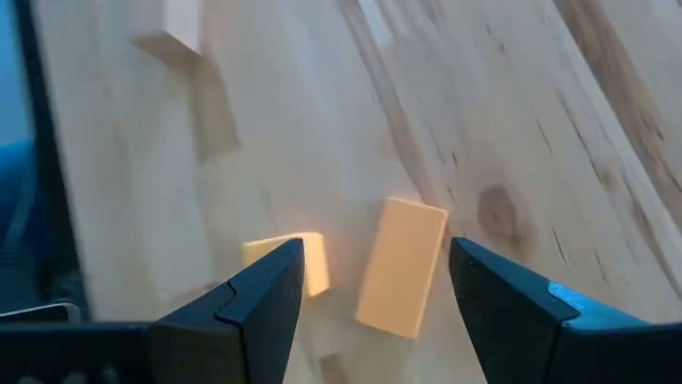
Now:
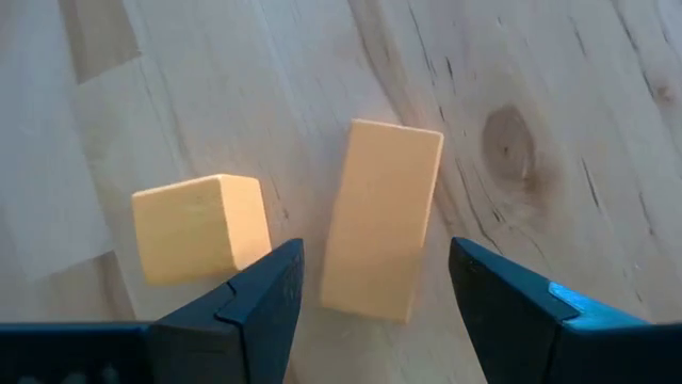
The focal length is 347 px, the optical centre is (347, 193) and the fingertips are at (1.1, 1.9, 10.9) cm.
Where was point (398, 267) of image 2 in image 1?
[414, 298]
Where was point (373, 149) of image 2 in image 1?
[399, 221]
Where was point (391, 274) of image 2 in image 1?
[409, 303]
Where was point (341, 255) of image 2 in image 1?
[374, 288]
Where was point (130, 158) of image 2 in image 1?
[235, 219]
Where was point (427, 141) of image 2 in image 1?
[436, 215]
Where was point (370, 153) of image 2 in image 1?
[397, 223]
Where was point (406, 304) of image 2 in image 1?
[416, 319]
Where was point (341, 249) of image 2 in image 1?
[374, 284]
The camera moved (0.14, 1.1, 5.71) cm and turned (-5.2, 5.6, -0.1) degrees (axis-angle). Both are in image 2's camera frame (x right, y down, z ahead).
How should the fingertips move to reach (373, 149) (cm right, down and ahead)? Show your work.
Same point in image 1: (399, 221)
Lens distortion: small
Without the rotation = (399, 221) rotated by (5.2, -5.6, 0.1) degrees = (365, 189)
Shift in y = 189 - 149 = 40 px
Pixels from centre = 189 - 193 = -4 px
Depth = (focal length · move down - pixels from centre · move ahead) / shift = (347 · 1.1 - (-4) · 5.71) / 40 = (381.7 - (-22.84)) / 40 = 404.54 / 40 = 10.1 cm
Right of the camera = (x - centre x) · depth / focal length = (373 - 347) · 10.1 / 347 = 0.8 cm
Down from the camera = (y - centre y) · depth / focal length = (149 - 193) · 10.1 / 347 = -1.3 cm
Offset = (right, down, depth) - fingertips = (0.8, -1.3, 10.1) - (1.1, 1.9, 10.9) = (-0.3, -3.2, -0.8) cm
Is that point where the fingertips would close? no
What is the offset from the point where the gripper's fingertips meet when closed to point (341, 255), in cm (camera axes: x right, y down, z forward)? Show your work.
Same point in image 1: (374, 288)
Lens distortion: small
Without the rotation = (374, 288) rotated by (5.2, -5.6, 0.1) degrees = (340, 255)
Shift in x = 340 - 341 = -1 px, too small to triangulate
Estimated depth ≈ 10.1 cm
Right of the camera = (x - centre x) · depth / focal length = (341 - 347) · 10.1 / 347 = -0.2 cm
Down from the camera = (y - centre y) · depth / focal length = (255 - 193) · 10.1 / 347 = 1.8 cm
Offset = (right, down, depth) - fingertips = (-0.2, 1.8, 10.1) - (1.1, 1.9, 10.9) = (-1.3, -0.1, -0.8) cm
Is that point where the fingertips would close? yes
